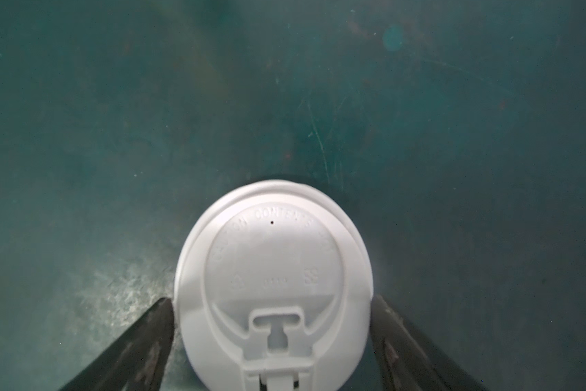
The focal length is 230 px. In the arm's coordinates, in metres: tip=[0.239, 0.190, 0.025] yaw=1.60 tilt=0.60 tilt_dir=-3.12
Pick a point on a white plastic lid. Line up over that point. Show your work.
White plastic lid: at (274, 264)
Spot straight below the gripper: (264, 311)
Error right in the picture ~ 0.005 m
Error up in the picture ~ 0.018 m
Picture right, in the arm's axes = (cos(yaw), sin(yaw)) = (cos(1.60), sin(1.60)) = (-0.029, 1.000)
Picture up, in the arm's axes = (-sin(yaw), cos(yaw)) = (-1.000, -0.029)
Move = error right * picture right + error up * picture up = 0.005 * (-0.029, 1.000) + 0.018 * (-1.000, -0.029) = (-0.018, 0.004) m
New position = tip + move = (0.239, 0.190) + (-0.018, 0.004) = (0.221, 0.194) m
Distance to move = sqrt((-0.018)**2 + 0.004**2) = 0.018 m
Already lined up (within 0.02 m)? 0.018 < 0.02, so yes
